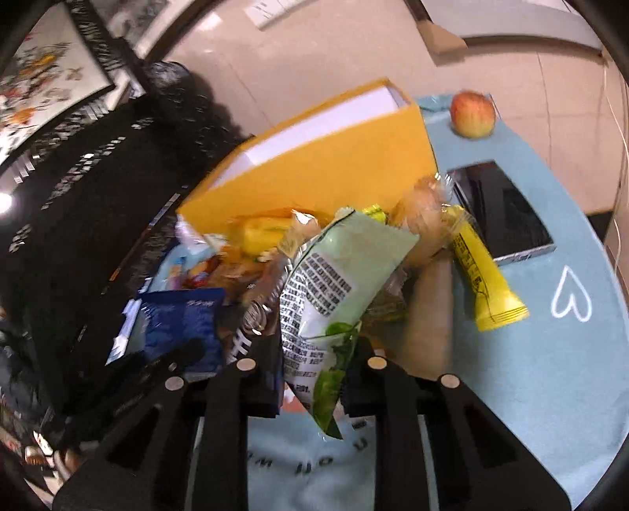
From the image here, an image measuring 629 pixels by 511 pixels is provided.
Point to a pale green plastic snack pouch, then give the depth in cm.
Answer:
(334, 283), 9.0 cm

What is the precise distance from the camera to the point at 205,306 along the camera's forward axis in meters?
0.208

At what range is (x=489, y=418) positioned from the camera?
0.143 ft

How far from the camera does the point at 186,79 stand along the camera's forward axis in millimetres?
443

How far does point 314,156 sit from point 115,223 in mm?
471

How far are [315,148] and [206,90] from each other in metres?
0.608

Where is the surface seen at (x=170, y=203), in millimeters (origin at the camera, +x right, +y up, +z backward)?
(-361, 137, -527)

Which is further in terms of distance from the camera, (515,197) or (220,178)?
(220,178)

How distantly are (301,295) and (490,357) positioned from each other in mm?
137

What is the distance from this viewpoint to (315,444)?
5.49 inches

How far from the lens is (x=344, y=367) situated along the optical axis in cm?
8.4

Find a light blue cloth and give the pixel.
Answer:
(550, 373)

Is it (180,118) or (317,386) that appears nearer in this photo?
(317,386)

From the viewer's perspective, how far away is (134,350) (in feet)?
1.071

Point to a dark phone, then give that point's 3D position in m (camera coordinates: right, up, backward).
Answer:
(503, 212), at (0.181, 0.043, -0.174)

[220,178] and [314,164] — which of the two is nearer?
[314,164]

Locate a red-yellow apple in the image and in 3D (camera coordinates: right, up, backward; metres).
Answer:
(471,114), at (0.231, 0.206, -0.247)

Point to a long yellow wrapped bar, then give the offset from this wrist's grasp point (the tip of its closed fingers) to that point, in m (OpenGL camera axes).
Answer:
(483,283), offset (0.108, 0.020, 0.004)

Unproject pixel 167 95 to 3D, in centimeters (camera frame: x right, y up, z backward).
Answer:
(-41.0, 45.8, -47.8)

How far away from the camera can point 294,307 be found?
0.318ft

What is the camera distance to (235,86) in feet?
1.722
